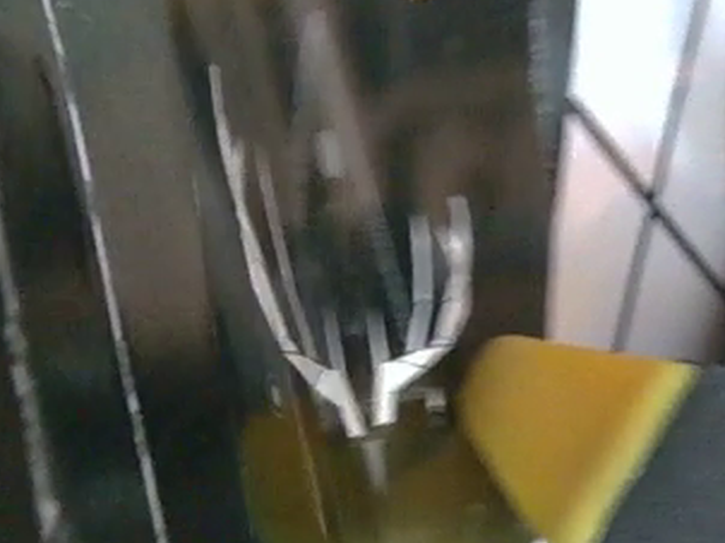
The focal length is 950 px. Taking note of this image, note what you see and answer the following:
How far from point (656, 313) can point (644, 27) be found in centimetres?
7.3

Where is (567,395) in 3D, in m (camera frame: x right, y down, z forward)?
(0.031, 0.019, 0.140)

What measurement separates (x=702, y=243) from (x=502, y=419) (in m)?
0.147

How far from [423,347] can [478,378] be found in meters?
0.013

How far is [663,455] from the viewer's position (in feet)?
0.421

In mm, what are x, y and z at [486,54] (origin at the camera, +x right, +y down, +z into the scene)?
(21, -36, 161)

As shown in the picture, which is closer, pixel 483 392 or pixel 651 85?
pixel 483 392

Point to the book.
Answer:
(111,395)

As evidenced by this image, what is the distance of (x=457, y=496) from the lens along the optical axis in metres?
0.160

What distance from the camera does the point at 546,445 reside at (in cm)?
13.9

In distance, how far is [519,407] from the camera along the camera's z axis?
0.480ft

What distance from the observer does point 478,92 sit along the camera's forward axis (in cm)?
16.1

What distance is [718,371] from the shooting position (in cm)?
12.8

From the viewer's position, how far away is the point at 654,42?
24.1 cm

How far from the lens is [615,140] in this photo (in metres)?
0.227

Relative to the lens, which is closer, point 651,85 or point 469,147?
point 469,147
